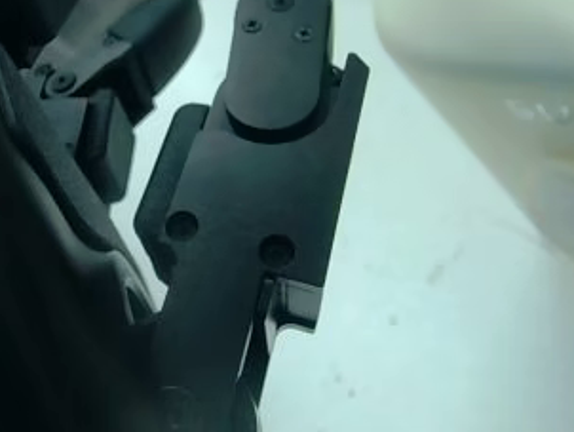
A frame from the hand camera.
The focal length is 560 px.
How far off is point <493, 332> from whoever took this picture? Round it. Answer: 25 cm
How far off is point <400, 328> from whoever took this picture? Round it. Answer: 27 cm
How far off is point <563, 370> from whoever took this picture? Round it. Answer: 24 cm
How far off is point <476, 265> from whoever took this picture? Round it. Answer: 27 cm
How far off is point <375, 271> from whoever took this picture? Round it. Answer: 29 cm
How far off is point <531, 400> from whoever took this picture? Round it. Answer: 24 cm
